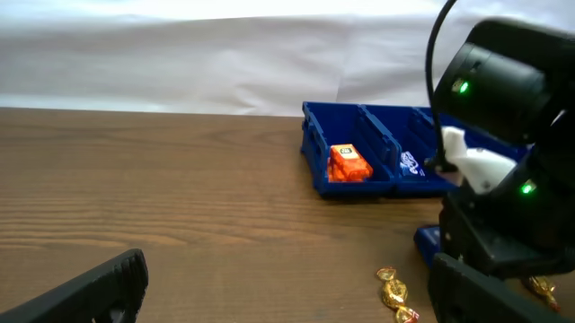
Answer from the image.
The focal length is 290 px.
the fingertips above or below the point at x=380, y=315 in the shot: above
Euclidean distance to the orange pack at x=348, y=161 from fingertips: 32 centimeters
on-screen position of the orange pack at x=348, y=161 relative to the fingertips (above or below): above
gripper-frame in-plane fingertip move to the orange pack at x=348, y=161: right 7 centimeters, then down 10 centimeters
